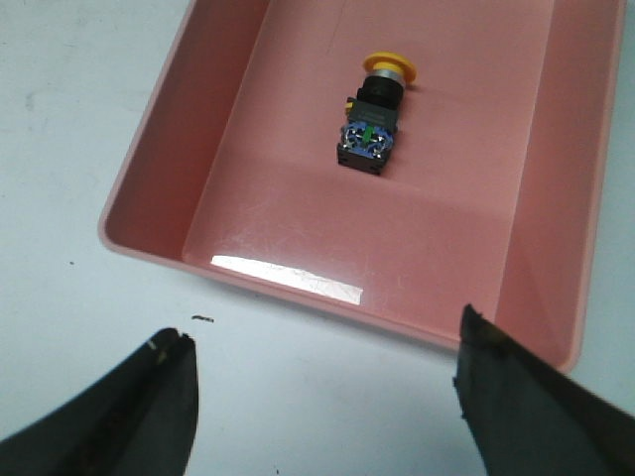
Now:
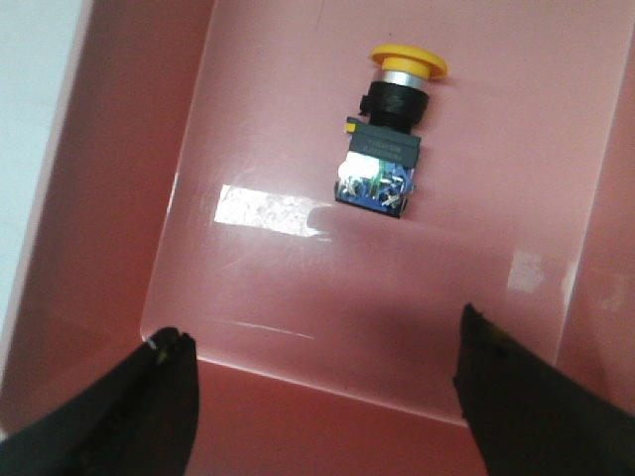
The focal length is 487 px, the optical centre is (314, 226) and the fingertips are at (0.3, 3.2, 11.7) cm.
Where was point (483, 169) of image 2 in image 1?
[443, 147]
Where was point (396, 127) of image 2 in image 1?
[382, 105]
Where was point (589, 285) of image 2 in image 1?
[523, 232]
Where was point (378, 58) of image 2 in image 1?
[370, 64]
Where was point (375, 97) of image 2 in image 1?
[367, 87]
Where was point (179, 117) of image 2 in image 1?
[228, 101]
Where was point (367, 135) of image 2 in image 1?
[361, 108]
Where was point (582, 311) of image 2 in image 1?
[519, 251]
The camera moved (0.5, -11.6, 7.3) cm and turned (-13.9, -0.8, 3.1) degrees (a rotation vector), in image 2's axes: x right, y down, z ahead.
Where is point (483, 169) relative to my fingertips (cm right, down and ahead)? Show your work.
Match in image 1: (443, 147)
Lens distortion: small
With the camera's turn undone = (443, 147) rotated by (13.9, 0.8, -3.1) degrees = (452, 10)
Shift in y = 10 - 169 = -159 px
Pixels from centre = 10 - 226 = -216 px
Depth = (focal length * move down - pixels from centre * move ahead) / shift = (487 * (-11.6) - (-216) * 7.3) / (-159) = (-5649.2 - (-1576.8)) / (-159) = -4072.4 / (-159) = 25.6 cm
Right of the camera = (x - centre x) * depth / focal length = (483 - 314) * 25.6 / 487 = 8.9 cm
Down from the camera = (y - centre y) * depth / focal length = (169 - 226) * 25.6 / 487 = -3.0 cm
Offset = (right, down, depth) - fingertips = (8.9, -3.0, 25.6) - (0.3, 3.2, 11.7) = (8.6, -6.2, 13.9) cm
Would the fingertips close on that exact spot? no
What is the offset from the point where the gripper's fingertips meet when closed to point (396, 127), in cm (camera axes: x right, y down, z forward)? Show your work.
Match in image 1: (382, 105)
Lens distortion: small
With the camera's turn undone = (382, 105) rotated by (13.9, 0.8, -3.1) degrees = (385, -36)
Shift in y = -36 - 127 = -163 px
Pixels from centre = -36 - 226 = -262 px
Depth = (focal length * move down - pixels from centre * move ahead) / shift = (487 * (-11.6) - (-262) * 7.3) / (-163) = (-5649.2 - (-1912.6)) / (-163) = -3736.6 / (-163) = 22.9 cm
Right of the camera = (x - centre x) * depth / focal length = (396 - 314) * 22.9 / 487 = 3.9 cm
Down from the camera = (y - centre y) * depth / focal length = (127 - 226) * 22.9 / 487 = -4.7 cm
Offset = (right, down, depth) - fingertips = (3.9, -4.7, 22.9) - (0.3, 3.2, 11.7) = (3.6, -7.9, 11.2) cm
Would the fingertips close on that exact spot? no
